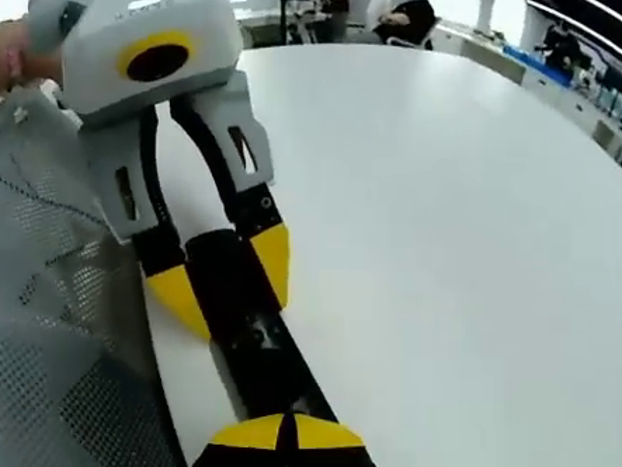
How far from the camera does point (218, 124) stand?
5.15 inches

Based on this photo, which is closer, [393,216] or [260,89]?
[393,216]

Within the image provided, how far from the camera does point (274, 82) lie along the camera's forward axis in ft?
1.479

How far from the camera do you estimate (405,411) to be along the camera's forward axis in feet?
0.433

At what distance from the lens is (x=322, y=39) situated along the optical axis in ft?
6.786

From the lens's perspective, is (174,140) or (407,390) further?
(174,140)

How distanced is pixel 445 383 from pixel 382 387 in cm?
4.0

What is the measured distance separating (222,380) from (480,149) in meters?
0.387

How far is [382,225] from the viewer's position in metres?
0.225

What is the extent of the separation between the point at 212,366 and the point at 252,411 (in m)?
0.039

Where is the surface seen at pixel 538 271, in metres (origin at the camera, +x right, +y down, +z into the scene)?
(0.201, 0.025, 0.202)

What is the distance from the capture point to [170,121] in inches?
13.89

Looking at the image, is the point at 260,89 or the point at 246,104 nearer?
the point at 246,104

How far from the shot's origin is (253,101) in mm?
387

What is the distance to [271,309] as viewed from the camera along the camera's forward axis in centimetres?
15.2

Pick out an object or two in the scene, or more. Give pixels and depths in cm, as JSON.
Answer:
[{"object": "remote", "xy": [254, 347], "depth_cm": 13.5}]

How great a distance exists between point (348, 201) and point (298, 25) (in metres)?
2.172

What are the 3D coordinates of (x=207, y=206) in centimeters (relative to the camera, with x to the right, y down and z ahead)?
(-8.4, -2.3, 23.2)
